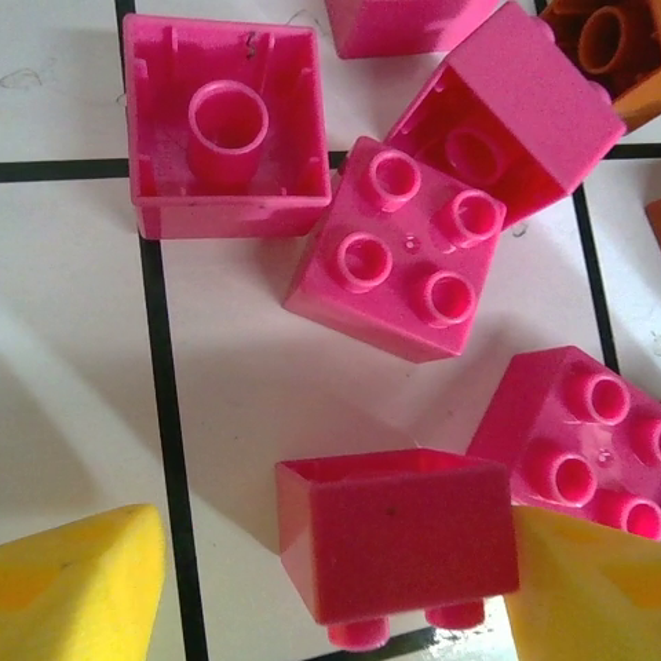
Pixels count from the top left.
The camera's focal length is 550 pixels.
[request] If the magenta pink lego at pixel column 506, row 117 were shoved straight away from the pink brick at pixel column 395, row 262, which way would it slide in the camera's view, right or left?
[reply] Right.
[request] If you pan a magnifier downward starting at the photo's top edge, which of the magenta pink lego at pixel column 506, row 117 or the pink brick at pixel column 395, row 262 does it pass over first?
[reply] The magenta pink lego.
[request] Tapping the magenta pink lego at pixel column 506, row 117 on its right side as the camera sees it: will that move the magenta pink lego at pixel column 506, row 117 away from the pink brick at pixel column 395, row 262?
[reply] No.
